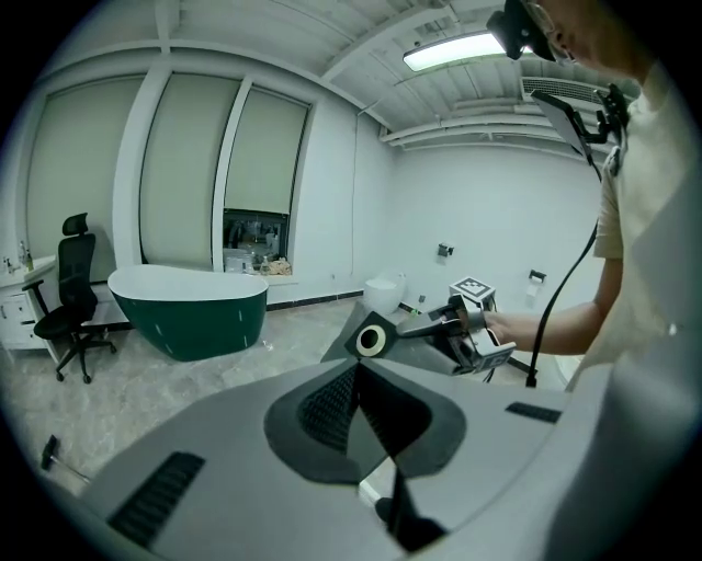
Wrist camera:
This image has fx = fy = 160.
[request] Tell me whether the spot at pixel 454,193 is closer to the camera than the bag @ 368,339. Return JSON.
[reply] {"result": false}
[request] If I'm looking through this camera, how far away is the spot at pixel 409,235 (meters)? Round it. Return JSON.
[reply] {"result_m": 2.34}
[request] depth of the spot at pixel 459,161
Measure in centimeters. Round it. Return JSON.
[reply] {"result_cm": 168}
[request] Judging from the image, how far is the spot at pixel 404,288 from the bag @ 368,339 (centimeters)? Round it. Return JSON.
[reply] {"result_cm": 217}
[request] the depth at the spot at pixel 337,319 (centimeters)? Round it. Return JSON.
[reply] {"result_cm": 198}
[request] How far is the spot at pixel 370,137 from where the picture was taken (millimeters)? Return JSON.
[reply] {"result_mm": 1950}
